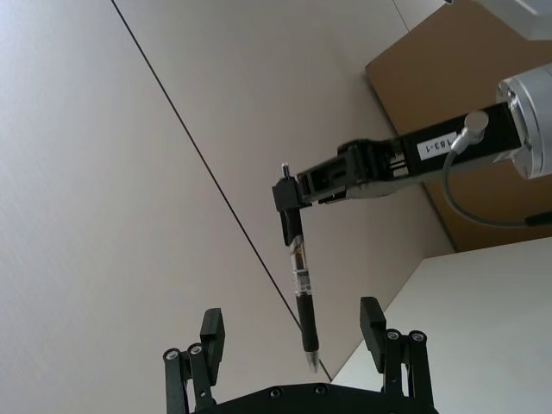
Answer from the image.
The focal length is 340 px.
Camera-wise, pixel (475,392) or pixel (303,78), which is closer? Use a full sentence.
Between pixel (475,392) and pixel (303,78), the lens is nearest to pixel (475,392).
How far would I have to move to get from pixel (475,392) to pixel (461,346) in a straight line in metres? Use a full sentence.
From pixel (475,392) to pixel (461,346) it is 0.092m.
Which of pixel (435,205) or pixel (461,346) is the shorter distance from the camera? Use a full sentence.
The nearer to the camera, of pixel (435,205) and pixel (461,346), is pixel (461,346).
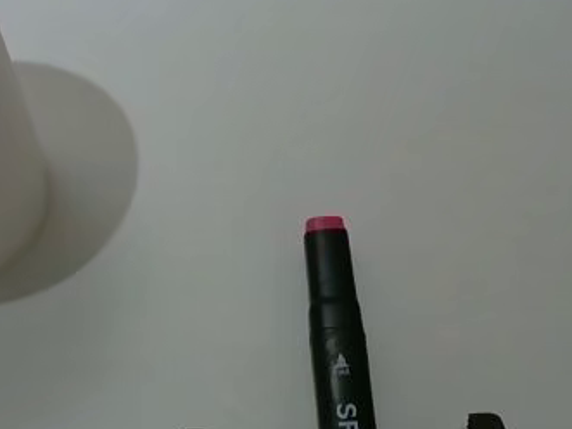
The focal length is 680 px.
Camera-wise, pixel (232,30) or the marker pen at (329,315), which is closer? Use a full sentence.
Between pixel (232,30) and the marker pen at (329,315), the lens is nearest to the marker pen at (329,315).
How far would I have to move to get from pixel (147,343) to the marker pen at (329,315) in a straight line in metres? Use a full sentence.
From pixel (147,343) to the marker pen at (329,315) it is 0.065m.
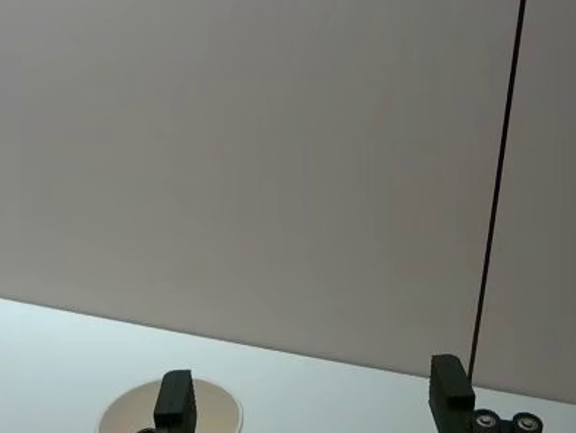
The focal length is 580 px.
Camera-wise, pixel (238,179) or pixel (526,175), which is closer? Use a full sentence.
Between pixel (238,179) and pixel (526,175), the lens is nearest to pixel (526,175).
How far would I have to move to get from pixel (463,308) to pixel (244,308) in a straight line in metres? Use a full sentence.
From pixel (463,308) to pixel (244,308) it is 0.230m.
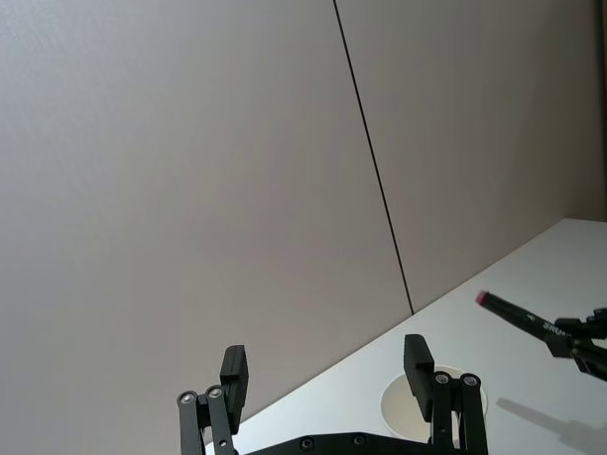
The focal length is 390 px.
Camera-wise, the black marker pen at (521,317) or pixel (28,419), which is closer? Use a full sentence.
Between the black marker pen at (521,317) and pixel (28,419), the lens is nearest to the black marker pen at (521,317).
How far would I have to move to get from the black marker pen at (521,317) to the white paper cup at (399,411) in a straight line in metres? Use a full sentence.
From the black marker pen at (521,317) to the white paper cup at (399,411) it is 0.132m.
